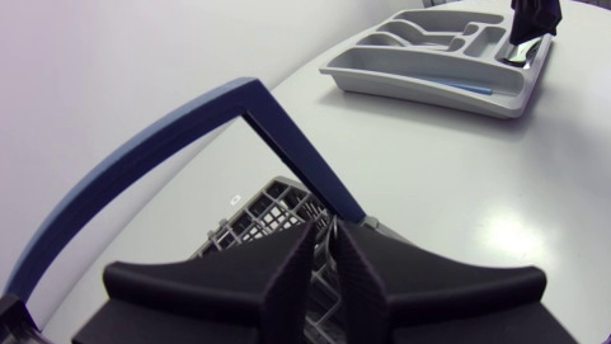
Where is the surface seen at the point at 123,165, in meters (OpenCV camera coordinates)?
(-0.054, -0.001, 0.073)

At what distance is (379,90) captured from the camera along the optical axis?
433 mm

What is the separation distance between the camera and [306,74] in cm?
67.5

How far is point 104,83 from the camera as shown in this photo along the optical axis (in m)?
0.479

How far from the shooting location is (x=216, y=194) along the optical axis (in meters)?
0.468

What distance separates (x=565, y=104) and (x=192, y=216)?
1.889ft

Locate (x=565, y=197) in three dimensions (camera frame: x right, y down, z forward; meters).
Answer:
(0.235, 0.029, 0.182)

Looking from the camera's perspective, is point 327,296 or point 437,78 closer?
point 327,296

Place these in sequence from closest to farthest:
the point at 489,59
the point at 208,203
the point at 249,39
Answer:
the point at 489,59, the point at 208,203, the point at 249,39

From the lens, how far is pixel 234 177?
1.581 feet

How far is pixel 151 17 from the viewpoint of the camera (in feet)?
1.625

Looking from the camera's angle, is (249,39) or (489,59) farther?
(249,39)

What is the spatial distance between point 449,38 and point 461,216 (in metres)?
0.388

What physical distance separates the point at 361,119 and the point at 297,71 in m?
0.370

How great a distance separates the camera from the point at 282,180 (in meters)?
0.195

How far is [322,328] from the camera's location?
0.107 meters

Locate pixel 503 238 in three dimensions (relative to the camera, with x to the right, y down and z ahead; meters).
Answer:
(0.167, 0.060, 0.199)

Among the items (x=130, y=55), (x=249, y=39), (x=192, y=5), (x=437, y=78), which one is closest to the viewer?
(x=437, y=78)

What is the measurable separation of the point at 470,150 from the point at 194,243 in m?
0.390

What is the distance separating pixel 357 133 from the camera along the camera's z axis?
0.405 m

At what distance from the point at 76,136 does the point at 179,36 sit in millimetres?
319

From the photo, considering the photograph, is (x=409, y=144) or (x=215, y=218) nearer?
(x=409, y=144)
